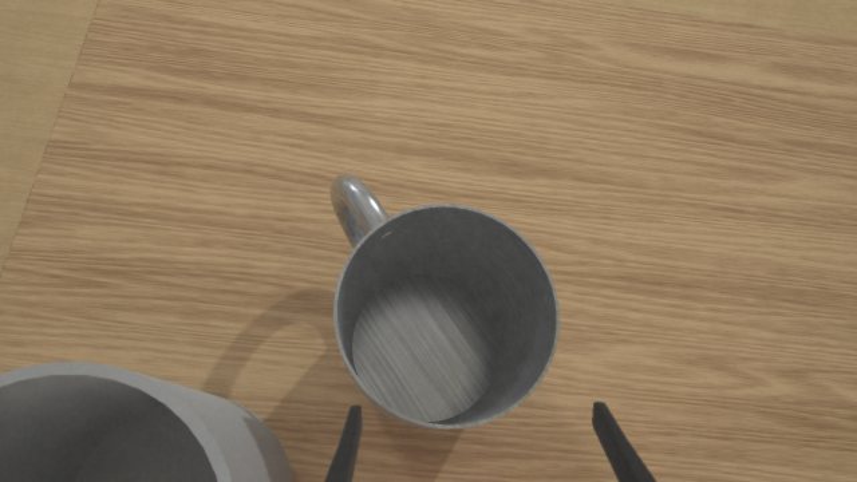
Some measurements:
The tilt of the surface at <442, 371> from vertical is 90°.
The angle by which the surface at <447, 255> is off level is 87°.
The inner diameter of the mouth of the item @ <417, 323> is 7 cm.
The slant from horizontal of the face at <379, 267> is 87°.
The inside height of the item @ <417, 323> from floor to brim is 7 cm.
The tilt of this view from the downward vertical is 20°.
